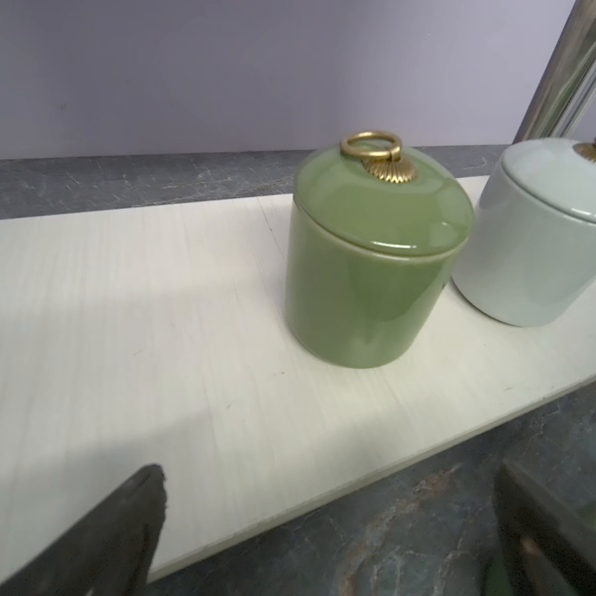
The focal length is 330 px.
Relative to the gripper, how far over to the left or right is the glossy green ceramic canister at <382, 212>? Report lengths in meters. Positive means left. -0.022
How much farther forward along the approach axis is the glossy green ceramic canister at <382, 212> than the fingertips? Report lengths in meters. 0.057
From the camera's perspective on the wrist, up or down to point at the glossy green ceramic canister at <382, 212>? up
